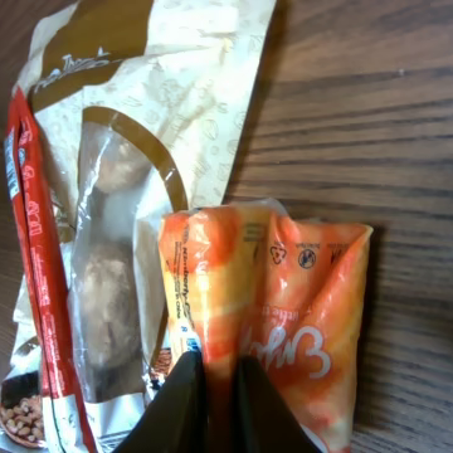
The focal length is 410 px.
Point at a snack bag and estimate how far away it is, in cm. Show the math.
Position in the image: (263, 271)
Endpoints: (170, 316), (359, 333)
Apparent span = √((359 − 170)² + (333 − 316)²) = 190 px
Real span ≈ 4.8 cm
Distance = focal length × real span ÷ apparent span = 410 × 4.8 ÷ 190 = 10.4 cm
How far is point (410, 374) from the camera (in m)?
0.11
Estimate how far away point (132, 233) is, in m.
0.14
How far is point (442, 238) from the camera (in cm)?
10.2
